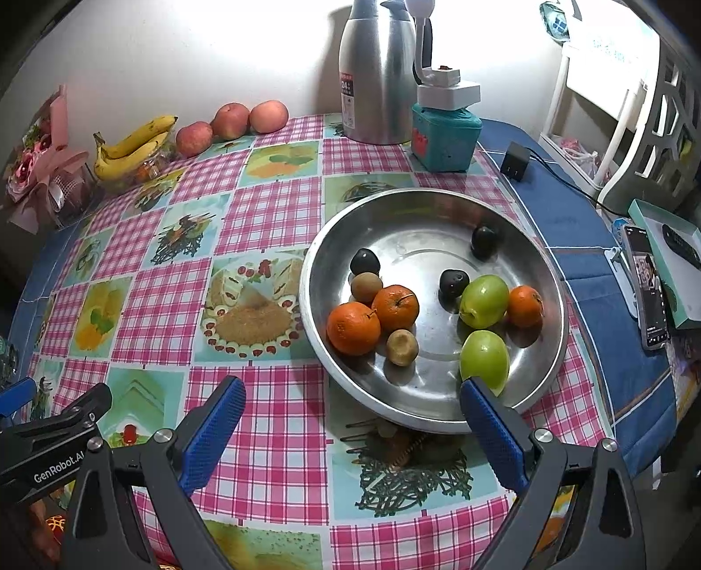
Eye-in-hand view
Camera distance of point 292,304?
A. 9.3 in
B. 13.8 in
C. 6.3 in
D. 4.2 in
A.

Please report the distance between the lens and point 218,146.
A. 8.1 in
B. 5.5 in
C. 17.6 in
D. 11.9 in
C.

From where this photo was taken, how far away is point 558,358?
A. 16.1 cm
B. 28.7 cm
A.

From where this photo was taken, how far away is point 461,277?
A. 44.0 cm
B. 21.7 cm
B.

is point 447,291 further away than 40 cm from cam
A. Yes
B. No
B.

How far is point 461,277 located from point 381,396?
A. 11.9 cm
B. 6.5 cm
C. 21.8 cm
A.

